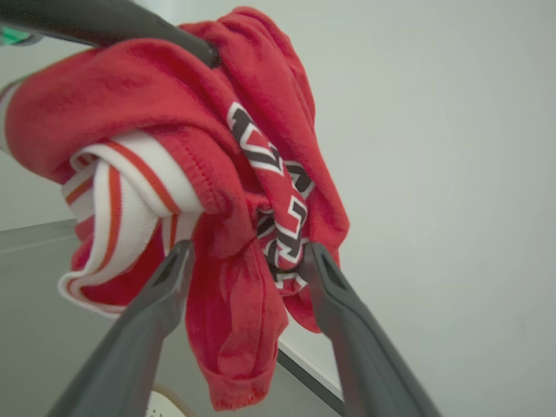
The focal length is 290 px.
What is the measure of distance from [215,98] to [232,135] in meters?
0.014

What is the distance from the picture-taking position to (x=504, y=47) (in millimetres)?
474

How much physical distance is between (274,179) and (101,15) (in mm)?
79

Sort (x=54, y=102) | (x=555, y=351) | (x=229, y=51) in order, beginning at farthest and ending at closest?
1. (x=555, y=351)
2. (x=229, y=51)
3. (x=54, y=102)

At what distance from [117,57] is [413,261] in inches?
23.64

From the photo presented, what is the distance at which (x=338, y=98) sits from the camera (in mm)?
624

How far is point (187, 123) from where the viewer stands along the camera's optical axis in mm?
96

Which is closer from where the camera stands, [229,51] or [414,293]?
[229,51]

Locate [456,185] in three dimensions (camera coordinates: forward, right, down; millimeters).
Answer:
(527, 316, -40)

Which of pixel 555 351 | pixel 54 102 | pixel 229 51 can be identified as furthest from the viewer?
pixel 555 351

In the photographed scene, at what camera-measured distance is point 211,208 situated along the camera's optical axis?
97 millimetres

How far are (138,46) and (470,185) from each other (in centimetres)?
57.1

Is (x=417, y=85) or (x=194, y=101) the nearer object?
(x=194, y=101)

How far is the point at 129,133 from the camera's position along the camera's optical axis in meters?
0.091

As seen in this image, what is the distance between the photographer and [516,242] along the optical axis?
487 mm

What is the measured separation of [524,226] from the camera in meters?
0.480

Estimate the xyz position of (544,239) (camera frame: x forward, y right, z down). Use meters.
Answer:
(0.467, 0.429, 0.050)

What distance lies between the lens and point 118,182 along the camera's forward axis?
8.4 centimetres

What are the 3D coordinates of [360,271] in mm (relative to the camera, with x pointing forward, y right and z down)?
(631, 180, 140)

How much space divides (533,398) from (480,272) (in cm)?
24.5

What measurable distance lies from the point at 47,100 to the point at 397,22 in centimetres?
63.2

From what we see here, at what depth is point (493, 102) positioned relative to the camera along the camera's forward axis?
19.26 inches
